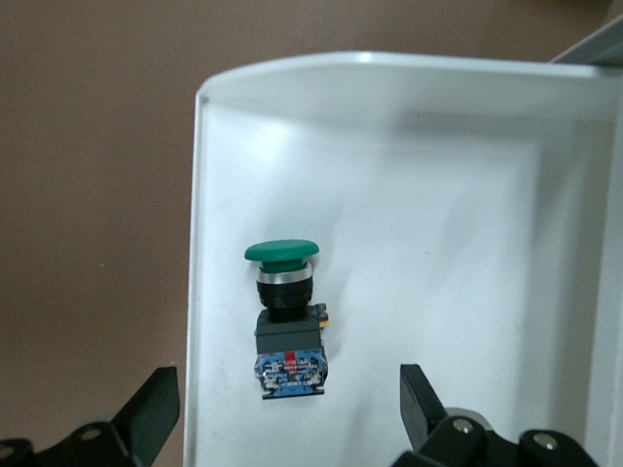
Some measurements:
Operator: Please estimate the fingertips' distance from the green-capped button. Round it.
Robot: Distance is 0.05 meters.
